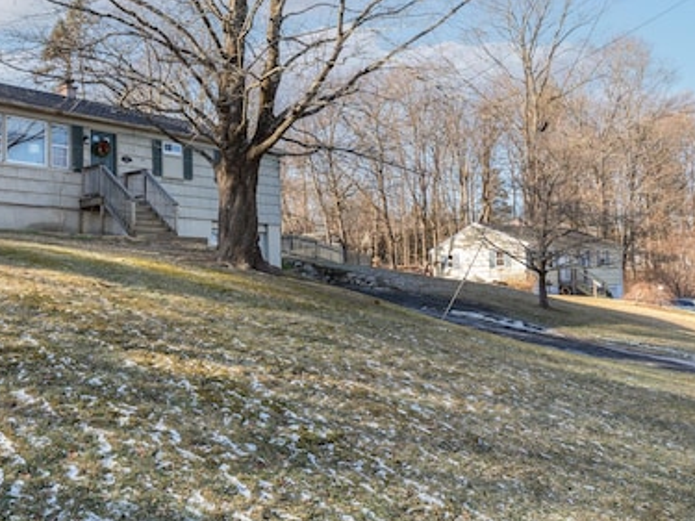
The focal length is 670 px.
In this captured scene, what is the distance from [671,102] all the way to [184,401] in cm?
4458

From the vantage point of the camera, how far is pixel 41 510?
3007mm

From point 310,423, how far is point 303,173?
127ft

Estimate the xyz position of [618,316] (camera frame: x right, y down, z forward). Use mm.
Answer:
(9923, 2041, 26095)

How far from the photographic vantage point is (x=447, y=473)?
475cm

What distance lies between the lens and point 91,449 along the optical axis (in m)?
3.67

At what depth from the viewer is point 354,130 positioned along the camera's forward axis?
454 inches

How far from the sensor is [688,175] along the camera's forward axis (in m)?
46.7

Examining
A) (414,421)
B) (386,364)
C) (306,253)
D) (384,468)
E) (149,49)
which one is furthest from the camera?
(306,253)

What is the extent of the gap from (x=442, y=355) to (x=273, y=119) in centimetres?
522

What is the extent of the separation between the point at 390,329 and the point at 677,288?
1547 inches

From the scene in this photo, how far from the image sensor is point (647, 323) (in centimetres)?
2477

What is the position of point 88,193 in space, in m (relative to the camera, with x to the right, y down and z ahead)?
(-6.72, -1.73, 16.56)

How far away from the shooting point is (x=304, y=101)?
33.8 feet

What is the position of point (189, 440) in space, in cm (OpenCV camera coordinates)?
(-99, 113, 412)

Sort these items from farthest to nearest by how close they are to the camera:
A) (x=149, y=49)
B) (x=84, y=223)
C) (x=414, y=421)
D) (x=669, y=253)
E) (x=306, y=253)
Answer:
(x=669, y=253), (x=306, y=253), (x=84, y=223), (x=149, y=49), (x=414, y=421)

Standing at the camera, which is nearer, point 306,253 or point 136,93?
point 136,93

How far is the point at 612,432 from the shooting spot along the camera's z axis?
280 inches

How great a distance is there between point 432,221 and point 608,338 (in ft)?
89.3

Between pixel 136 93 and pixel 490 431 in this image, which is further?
pixel 136 93

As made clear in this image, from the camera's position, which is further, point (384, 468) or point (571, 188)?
point (571, 188)

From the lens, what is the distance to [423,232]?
43.9 meters

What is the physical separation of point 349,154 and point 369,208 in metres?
34.3
